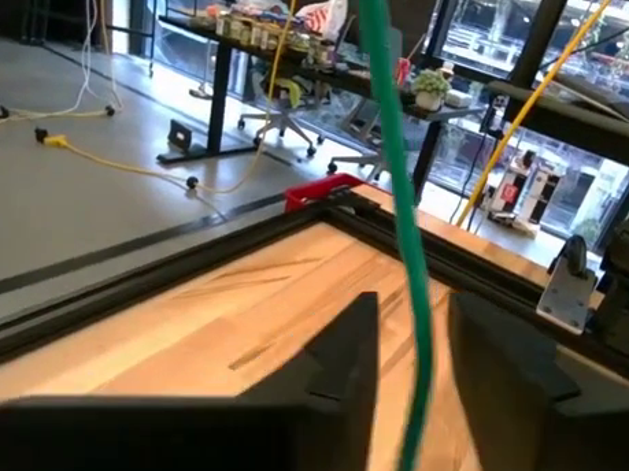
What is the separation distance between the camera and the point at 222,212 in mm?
2369

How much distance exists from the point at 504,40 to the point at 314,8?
4.472 ft

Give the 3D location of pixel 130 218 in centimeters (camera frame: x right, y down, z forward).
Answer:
(-83.0, -7.8, 212.1)

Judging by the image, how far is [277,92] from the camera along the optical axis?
11.344 feet

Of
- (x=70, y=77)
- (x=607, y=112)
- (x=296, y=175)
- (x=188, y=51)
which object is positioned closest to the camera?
(x=607, y=112)

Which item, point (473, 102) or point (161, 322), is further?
point (473, 102)

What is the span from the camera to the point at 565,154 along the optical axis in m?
2.975

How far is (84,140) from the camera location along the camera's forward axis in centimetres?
279.1

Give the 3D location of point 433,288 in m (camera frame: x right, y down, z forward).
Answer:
(0.136, 0.060, 0.491)

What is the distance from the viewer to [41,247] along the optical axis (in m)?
1.797

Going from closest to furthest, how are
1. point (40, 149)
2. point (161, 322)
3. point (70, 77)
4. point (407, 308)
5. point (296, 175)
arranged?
point (161, 322)
point (407, 308)
point (40, 149)
point (296, 175)
point (70, 77)

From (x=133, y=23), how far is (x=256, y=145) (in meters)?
2.257

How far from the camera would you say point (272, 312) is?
1.315 ft

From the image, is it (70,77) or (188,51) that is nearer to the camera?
(70,77)

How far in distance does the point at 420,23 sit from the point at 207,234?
7.106ft

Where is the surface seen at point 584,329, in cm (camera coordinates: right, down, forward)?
(28.6, 10.0, 44.0)

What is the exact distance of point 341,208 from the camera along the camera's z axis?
0.586m

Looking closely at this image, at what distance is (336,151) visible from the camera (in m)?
3.515

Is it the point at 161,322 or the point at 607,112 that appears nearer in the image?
the point at 161,322

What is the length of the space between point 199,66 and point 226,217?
2.573 m

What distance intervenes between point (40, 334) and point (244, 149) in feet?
9.897

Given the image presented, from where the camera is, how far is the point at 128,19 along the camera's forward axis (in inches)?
176.69

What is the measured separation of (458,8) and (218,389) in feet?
11.154
